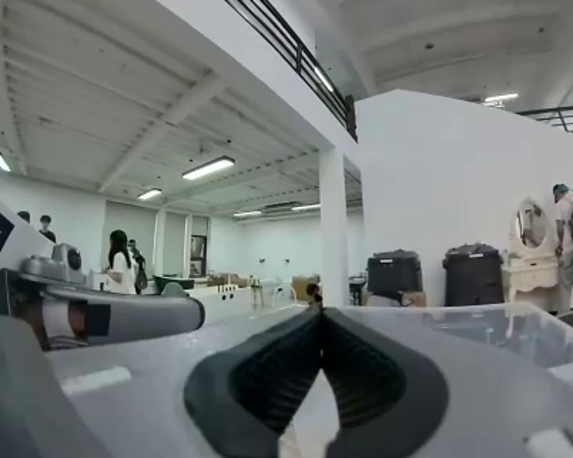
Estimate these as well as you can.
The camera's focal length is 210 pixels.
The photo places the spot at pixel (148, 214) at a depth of 5.3 metres.
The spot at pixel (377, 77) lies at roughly 5.1 metres from the camera.
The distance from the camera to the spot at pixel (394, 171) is 2.7 metres.
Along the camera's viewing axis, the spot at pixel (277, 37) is 1.8 metres out.
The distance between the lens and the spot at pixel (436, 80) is 4.5 metres.
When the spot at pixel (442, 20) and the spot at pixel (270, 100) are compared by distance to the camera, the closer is the spot at pixel (270, 100).
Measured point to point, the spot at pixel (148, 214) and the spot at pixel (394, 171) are 5.7 metres apart.
